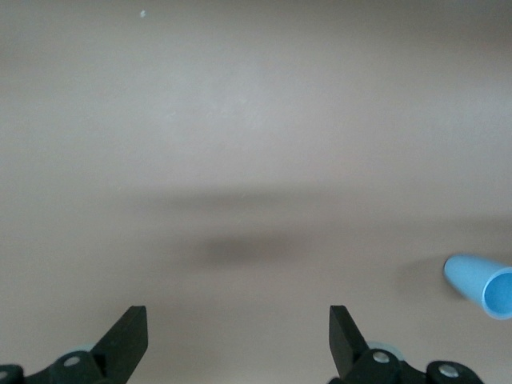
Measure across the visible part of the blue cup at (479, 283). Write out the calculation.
True span ≈ 7.4 cm
Edge pixels: (474, 301), (488, 259)
Span in pixels = sqrt((488 - 474)^2 + (301 - 259)^2) = 44 px
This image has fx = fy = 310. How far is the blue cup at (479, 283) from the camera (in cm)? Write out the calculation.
Depth = focal length * true span / span in pixels = 310 * 7.4 / 44 = 52.1 cm
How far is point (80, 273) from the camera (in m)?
0.499
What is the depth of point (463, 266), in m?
0.528
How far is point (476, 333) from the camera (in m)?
0.604
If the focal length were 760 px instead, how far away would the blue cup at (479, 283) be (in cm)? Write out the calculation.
Depth = focal length * true span / span in pixels = 760 * 7.4 / 44 = 127.8 cm
